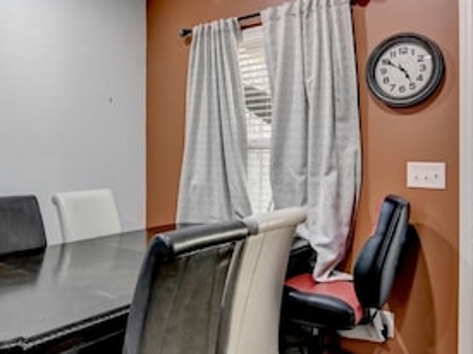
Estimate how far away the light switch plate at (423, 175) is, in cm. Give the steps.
Opposite edges: (405, 175), (446, 175)
Real size ≈ 20.7 cm
Size in pixels = 446 − 405 = 41 px
Focal length ≈ 460 px
Depth = focal length × real size ÷ size in pixels = 460 × 20.7 ÷ 41 = 232.2 cm
